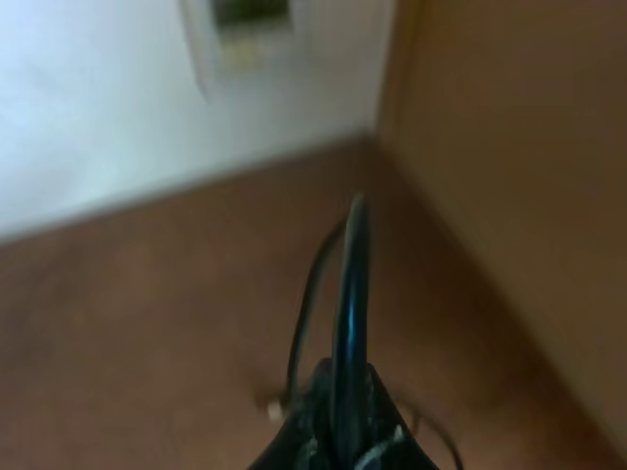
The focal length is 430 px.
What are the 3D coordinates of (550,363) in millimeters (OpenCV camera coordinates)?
(256, 139, 436)

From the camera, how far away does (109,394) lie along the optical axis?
41.4 cm

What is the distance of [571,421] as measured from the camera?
40.3 cm

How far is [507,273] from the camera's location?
470 mm

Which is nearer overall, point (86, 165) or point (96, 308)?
point (96, 308)

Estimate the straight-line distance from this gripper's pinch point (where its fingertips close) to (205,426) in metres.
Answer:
0.352

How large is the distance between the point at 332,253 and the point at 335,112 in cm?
20.9

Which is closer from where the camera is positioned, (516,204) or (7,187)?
(516,204)

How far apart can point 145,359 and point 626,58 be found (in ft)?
1.586

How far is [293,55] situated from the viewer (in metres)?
0.486

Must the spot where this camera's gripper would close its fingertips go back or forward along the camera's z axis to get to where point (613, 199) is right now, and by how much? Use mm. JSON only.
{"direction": "forward", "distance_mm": 224}

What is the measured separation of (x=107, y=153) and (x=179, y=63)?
0.441 ft

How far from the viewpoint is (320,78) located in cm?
53.2

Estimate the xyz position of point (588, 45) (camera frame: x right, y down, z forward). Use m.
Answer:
(0.206, -0.143, 0.299)

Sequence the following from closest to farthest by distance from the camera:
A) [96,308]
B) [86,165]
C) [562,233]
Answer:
1. [562,233]
2. [96,308]
3. [86,165]

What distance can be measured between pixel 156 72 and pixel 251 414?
350mm

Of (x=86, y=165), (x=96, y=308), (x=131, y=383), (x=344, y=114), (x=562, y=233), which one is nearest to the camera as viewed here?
(x=562, y=233)

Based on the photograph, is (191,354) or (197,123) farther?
(197,123)

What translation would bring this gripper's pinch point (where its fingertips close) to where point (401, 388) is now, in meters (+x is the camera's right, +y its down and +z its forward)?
(0.081, 0.120, 0.326)

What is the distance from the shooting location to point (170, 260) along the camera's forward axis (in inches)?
19.52

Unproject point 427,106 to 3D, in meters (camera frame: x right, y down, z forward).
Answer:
(0.139, -0.157, 0.505)

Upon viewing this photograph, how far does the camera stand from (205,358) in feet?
1.427

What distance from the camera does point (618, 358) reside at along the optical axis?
1.197 feet

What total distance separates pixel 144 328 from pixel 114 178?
190 millimetres

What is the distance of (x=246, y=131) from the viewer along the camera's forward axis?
0.551m

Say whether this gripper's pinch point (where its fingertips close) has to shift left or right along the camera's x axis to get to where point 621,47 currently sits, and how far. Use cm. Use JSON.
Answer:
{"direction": "right", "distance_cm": 20.8}

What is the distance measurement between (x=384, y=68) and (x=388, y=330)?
1.115 ft
